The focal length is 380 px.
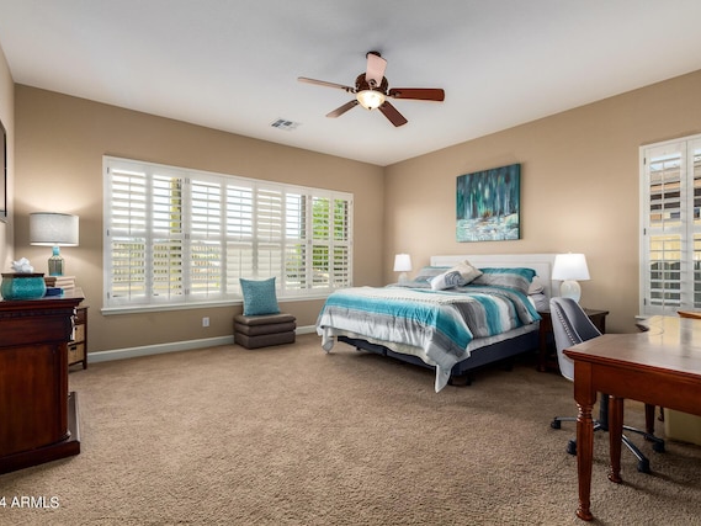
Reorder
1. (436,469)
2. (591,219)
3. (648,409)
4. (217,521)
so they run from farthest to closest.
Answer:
(591,219)
(648,409)
(436,469)
(217,521)

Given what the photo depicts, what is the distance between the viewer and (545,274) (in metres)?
4.67

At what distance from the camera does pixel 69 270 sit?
4.34 metres

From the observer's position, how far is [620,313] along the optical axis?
4030mm

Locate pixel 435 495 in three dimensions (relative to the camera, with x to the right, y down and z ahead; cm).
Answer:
(42, 115, 185)

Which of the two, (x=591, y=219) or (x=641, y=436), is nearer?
(x=641, y=436)

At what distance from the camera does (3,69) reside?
3.46 metres

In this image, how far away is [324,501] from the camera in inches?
71.7

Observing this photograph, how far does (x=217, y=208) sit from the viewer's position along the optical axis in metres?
5.29

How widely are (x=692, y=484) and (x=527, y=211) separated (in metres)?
3.62

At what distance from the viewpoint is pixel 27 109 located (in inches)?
161

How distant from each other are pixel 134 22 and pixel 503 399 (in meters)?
4.19

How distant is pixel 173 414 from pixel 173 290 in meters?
2.38

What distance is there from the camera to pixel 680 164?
11.8ft

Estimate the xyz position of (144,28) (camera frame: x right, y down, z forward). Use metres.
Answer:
(-1.62, -1.85, 3.06)

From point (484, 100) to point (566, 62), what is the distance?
3.15 ft

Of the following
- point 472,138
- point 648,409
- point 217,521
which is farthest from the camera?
point 472,138

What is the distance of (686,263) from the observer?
357 cm

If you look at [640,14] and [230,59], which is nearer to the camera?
[640,14]

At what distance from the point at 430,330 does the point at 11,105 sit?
463 centimetres

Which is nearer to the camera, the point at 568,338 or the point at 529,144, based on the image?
the point at 568,338

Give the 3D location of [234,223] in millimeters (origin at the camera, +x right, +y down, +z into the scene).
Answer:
(-1635, -559, 5447)

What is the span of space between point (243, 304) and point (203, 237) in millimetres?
1084
